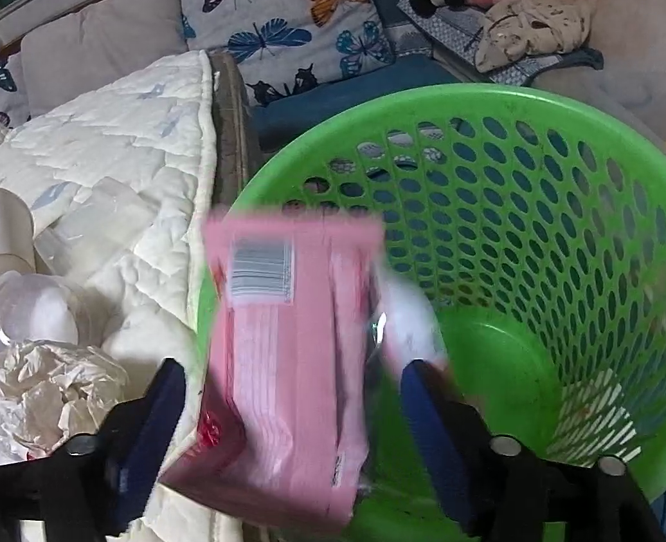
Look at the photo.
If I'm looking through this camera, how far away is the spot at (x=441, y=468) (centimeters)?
around 7.9 cm

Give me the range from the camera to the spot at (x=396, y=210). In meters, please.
around 0.301 m

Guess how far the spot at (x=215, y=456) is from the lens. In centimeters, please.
around 9.9 cm

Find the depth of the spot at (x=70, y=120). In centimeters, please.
around 43.1 cm

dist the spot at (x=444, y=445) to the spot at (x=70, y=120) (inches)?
around 22.7 in

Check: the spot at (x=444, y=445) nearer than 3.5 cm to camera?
nope

